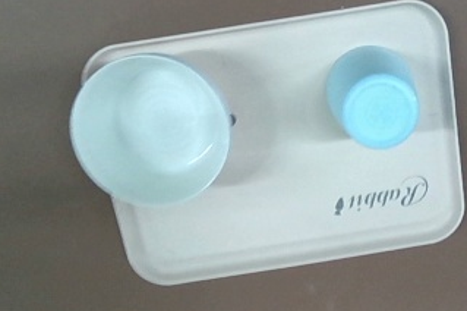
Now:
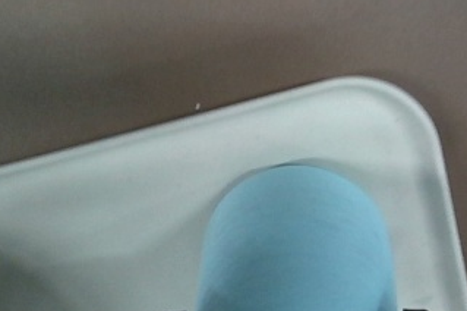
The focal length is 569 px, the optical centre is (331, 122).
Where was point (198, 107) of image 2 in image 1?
[342, 7]
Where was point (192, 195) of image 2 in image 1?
[334, 48]
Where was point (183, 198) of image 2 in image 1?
[330, 49]
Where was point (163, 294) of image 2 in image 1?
[313, 95]
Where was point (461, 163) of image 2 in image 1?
[458, 48]
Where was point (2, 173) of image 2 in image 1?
[253, 28]
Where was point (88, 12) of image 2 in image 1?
out of view
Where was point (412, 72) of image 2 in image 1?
[439, 1]
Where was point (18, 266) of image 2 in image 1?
[252, 73]
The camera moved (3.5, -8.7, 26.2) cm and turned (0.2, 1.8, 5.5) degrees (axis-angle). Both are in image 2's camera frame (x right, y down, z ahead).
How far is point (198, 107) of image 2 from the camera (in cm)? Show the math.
Same point in image 1: (342, 7)
Lens distortion: small
Without the rotation = (342, 7) rotated by (-0.2, -1.8, -5.5) degrees = (313, 9)
Parallax in x = 313 - 198 = 115 px
Pixels from centre = 313 - 331 = -18 px
Depth = (focal length · move right - pixels from centre · move ahead) / parallax = (569 · 3.5 - (-18) · 26.2) / 115 = (1991.5 - (-471.6)) / 115 = 2463.1 / 115 = 21.4 cm
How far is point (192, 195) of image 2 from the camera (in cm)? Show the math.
Same point in image 1: (334, 48)
Lens distortion: small
Without the rotation = (334, 48) rotated by (-0.2, -1.8, -5.5) degrees = (309, 51)
Parallax in y = 51 - 195 = -144 px
Pixels from centre = 51 - 122 = -71 px
Depth = (focal length · move down - pixels from centre · move ahead) / parallax = (569 · (-8.7) - (-71) · 26.2) / (-144) = (-4950.3 - (-1860.2)) / (-144) = -3090.1 / (-144) = 21.5 cm
